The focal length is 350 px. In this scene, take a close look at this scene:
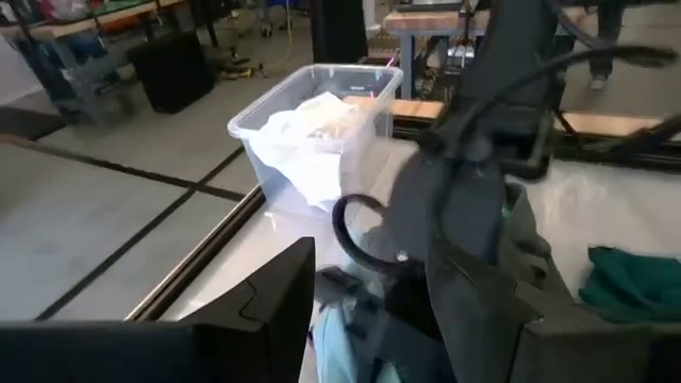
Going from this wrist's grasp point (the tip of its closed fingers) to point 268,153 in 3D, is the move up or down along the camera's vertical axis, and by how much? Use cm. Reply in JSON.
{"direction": "up", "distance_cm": 7.4}

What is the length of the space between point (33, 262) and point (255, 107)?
193.4 cm

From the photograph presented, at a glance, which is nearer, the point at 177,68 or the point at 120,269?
the point at 120,269

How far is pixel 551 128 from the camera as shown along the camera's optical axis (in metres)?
0.235

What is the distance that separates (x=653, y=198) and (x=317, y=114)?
19.48 inches

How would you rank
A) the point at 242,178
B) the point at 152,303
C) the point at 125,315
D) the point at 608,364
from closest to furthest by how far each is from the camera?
the point at 608,364
the point at 152,303
the point at 125,315
the point at 242,178

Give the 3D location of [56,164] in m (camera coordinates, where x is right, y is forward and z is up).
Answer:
(-2.096, 2.497, 0.221)

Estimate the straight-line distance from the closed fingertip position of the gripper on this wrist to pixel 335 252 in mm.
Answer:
361

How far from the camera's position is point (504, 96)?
0.784ft

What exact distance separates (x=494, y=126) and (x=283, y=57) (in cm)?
406.6

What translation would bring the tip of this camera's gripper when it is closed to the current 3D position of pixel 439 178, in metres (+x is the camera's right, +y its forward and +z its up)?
(0.041, 0.074, 0.028)

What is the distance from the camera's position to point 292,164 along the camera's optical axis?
46.4 cm

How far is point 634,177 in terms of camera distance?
20.46 inches

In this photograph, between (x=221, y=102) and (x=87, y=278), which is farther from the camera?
(x=221, y=102)

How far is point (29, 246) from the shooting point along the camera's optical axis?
181.1 centimetres

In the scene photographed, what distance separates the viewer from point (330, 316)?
0.260 meters

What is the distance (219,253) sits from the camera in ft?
1.596

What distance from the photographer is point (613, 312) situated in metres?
0.322

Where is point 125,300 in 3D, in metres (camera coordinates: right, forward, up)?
(-0.934, 1.463, -0.454)

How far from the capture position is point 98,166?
240.4cm

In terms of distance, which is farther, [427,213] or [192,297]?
[192,297]

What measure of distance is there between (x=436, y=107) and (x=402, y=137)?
0.447 ft

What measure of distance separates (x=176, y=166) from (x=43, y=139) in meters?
1.568

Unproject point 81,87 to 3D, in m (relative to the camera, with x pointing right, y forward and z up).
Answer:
(-2.122, 2.764, 0.865)

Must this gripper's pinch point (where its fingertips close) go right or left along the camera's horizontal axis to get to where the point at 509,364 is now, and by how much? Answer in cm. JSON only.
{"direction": "right", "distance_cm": 2.1}

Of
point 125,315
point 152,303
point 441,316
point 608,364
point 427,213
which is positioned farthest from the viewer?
point 125,315

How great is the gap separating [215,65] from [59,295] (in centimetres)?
293.4
